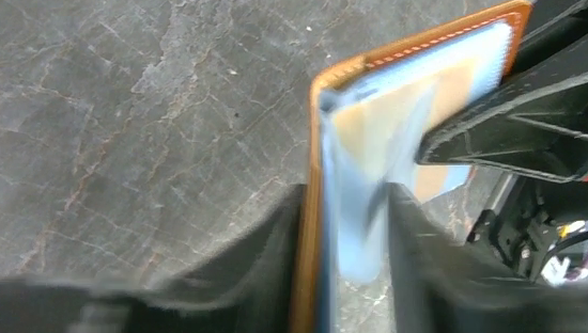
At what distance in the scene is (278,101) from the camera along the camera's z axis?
305 mm

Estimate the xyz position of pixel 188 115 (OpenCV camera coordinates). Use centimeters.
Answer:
(-5.9, -2.9, 27.2)

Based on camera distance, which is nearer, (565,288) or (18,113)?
(565,288)

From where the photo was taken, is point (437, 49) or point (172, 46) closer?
point (437, 49)

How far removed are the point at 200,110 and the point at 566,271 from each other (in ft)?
1.336

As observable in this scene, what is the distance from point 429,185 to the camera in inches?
7.38

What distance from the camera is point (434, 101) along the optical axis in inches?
5.69

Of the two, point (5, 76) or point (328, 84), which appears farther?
point (5, 76)

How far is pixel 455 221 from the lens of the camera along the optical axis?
0.378 meters

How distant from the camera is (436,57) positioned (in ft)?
0.423

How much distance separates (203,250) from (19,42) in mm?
137

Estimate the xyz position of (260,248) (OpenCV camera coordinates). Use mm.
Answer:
(-6, 16, 95)

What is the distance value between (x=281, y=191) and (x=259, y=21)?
113 mm

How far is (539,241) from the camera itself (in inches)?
16.46

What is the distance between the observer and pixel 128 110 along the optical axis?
0.838 feet

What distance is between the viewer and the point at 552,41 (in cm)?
16.1

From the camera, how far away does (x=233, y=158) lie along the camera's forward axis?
0.283 metres

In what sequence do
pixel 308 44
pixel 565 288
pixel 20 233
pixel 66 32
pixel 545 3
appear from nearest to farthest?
pixel 565 288, pixel 545 3, pixel 20 233, pixel 66 32, pixel 308 44

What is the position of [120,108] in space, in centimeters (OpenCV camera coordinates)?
(-9.0, -3.1, 25.4)

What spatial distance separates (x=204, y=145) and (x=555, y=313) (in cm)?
25.4

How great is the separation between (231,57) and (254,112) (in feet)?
0.123

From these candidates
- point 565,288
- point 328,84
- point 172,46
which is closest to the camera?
point 565,288

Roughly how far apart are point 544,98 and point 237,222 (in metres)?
0.181
